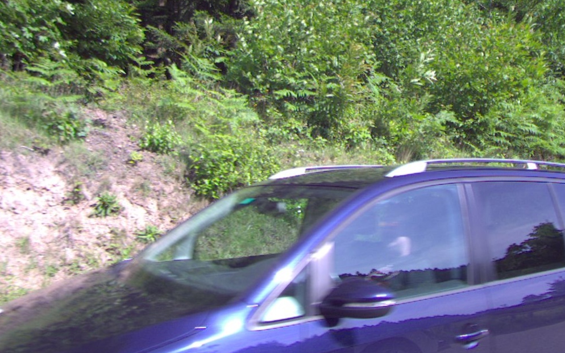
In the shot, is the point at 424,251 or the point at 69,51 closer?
the point at 424,251

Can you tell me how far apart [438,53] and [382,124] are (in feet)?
5.89

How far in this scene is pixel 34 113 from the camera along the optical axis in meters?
7.06

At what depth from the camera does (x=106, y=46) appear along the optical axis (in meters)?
12.2

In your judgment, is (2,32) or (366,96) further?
(366,96)

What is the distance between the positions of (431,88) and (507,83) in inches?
59.0

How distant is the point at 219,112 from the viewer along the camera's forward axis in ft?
28.5

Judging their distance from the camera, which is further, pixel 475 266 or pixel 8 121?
pixel 8 121

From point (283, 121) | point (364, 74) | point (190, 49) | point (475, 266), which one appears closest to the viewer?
point (475, 266)

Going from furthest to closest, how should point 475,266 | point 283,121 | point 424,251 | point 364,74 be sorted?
point 364,74 → point 283,121 → point 424,251 → point 475,266

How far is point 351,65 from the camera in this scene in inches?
367

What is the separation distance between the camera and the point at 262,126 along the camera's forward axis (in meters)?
9.11

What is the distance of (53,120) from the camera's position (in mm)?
6949

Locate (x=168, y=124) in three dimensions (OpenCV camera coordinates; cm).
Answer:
(-164, -72, 813)

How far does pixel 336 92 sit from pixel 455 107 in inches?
120

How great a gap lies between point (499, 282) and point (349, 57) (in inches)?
306

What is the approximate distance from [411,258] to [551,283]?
1.86 meters

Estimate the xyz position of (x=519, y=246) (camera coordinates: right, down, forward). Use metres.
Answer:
(1.44, 0.41, 3.38)

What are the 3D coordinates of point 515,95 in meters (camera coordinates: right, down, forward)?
(4.68, -1.55, 11.16)

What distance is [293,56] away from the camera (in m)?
9.20

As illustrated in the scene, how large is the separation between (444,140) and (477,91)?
1183 millimetres

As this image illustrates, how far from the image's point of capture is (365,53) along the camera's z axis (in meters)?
10.1

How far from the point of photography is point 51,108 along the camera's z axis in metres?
7.39
